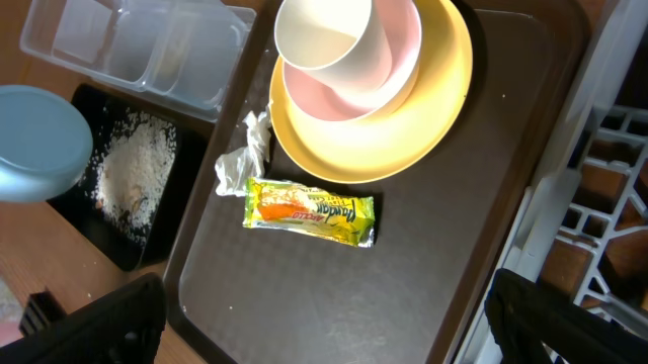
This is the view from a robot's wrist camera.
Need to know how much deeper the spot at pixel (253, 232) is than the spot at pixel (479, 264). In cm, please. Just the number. 10.4
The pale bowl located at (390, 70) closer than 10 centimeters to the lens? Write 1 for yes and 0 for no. 0
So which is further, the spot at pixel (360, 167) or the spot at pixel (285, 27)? spot at pixel (360, 167)
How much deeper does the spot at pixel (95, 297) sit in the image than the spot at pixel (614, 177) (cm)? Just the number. 26.1
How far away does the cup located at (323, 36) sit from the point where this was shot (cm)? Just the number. 23.2
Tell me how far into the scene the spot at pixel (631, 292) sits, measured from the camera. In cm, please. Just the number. 19.7
